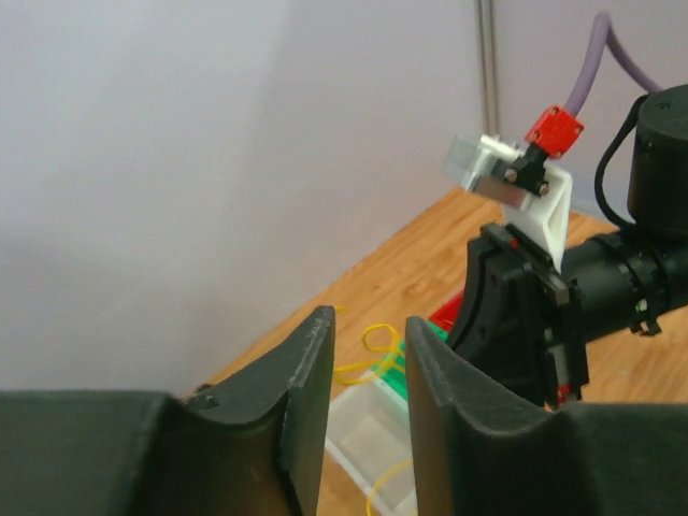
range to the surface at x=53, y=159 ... 0.578 meters
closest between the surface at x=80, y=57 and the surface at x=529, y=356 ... the surface at x=529, y=356
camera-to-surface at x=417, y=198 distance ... 1.031 meters
